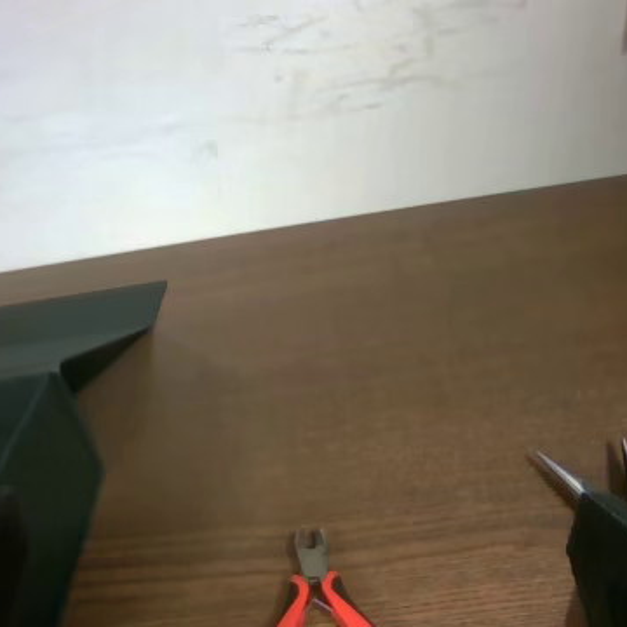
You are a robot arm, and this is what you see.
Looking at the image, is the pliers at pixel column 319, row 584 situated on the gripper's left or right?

right

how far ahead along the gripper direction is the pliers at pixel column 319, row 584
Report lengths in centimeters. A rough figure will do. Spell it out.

twelve centimetres

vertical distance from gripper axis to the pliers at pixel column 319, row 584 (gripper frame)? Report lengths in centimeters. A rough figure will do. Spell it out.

sixteen centimetres down

